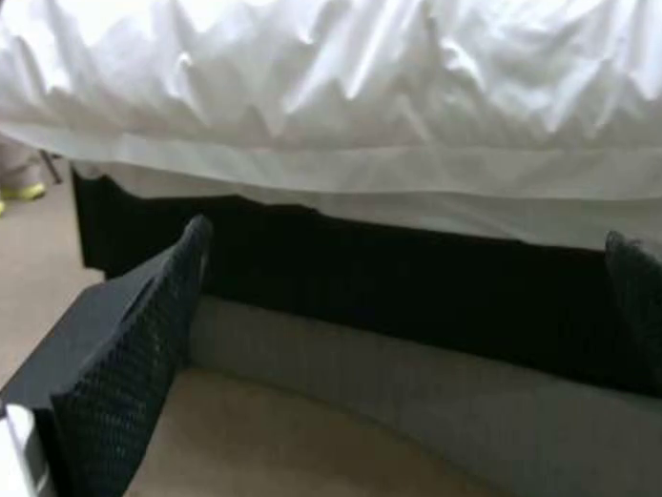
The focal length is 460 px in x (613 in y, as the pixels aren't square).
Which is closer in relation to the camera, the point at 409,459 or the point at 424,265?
the point at 424,265

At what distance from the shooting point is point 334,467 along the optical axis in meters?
0.644

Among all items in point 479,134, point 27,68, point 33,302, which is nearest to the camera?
point 479,134

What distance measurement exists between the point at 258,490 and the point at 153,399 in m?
0.553

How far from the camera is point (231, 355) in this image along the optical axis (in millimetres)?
781

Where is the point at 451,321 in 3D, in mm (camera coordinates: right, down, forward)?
(141, 64, 525)

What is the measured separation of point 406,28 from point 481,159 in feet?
0.376

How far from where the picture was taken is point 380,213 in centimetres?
49.6

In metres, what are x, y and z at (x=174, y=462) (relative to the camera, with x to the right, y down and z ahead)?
(-0.213, 0.221, 0.654)

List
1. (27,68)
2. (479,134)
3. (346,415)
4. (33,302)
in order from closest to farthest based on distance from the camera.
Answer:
(479,134) → (27,68) → (346,415) → (33,302)

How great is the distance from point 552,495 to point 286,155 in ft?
1.466

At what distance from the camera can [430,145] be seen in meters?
0.433

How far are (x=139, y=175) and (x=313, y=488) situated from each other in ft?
1.196

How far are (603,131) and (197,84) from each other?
0.377 meters

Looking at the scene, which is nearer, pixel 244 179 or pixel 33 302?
pixel 244 179

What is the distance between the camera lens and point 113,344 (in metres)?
0.086

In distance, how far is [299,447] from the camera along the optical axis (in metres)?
0.673

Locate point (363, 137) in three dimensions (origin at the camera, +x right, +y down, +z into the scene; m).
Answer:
(0.033, -0.080, 0.449)

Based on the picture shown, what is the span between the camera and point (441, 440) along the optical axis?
0.631 m

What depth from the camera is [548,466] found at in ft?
1.762

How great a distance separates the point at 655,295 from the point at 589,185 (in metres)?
0.345

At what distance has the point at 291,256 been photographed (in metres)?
0.572

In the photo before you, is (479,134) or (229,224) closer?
(479,134)
